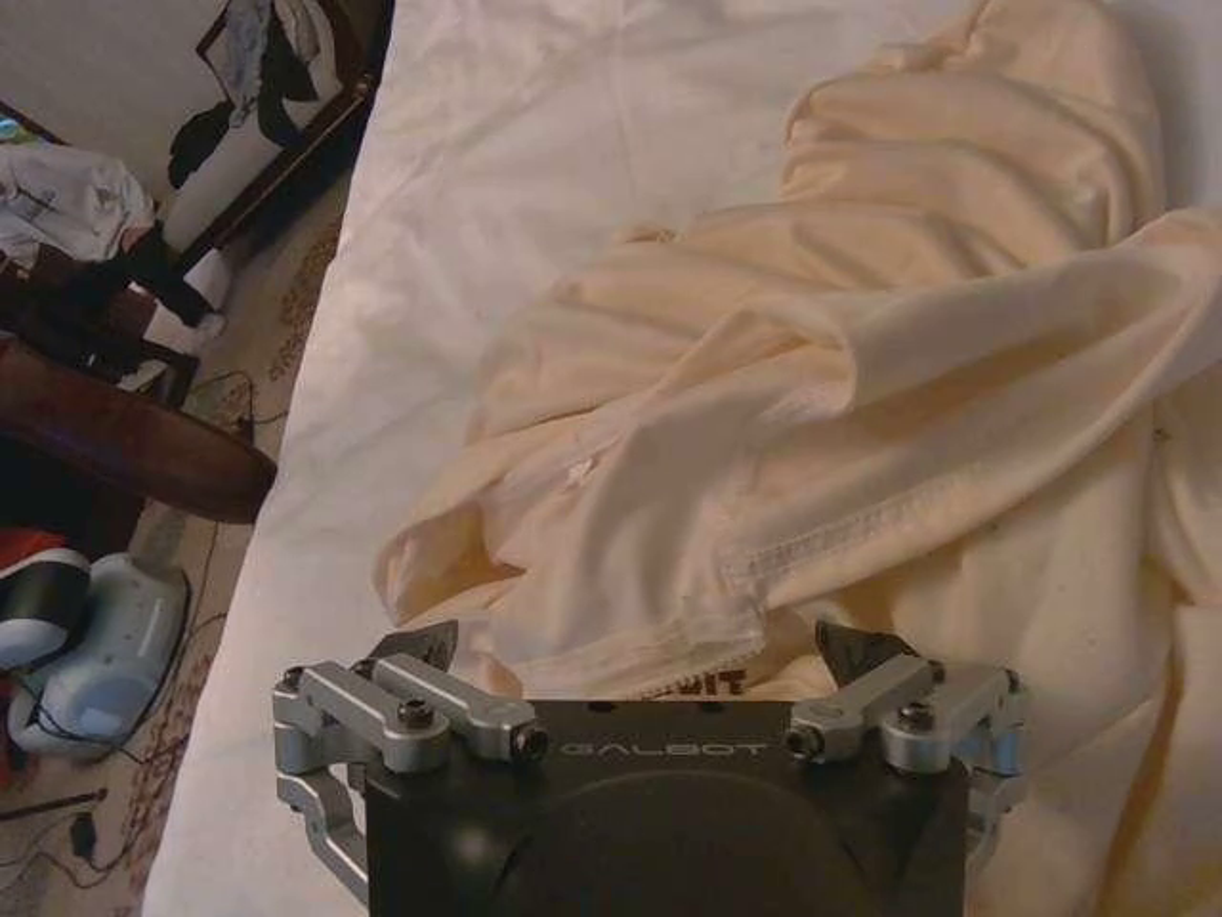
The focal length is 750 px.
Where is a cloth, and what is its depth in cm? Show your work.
Pixel: (69, 199)
Edge pixels: (77, 149), (77, 258)
Span in pixels = 258 - 149 = 109 px
True span ~ 44.5 cm
Distance from the camera = focal length * true span / span in pixels = 750 * 44.5 / 109 = 306.2 cm
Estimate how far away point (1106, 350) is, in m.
0.185
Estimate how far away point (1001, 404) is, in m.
0.192
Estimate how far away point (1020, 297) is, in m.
0.192
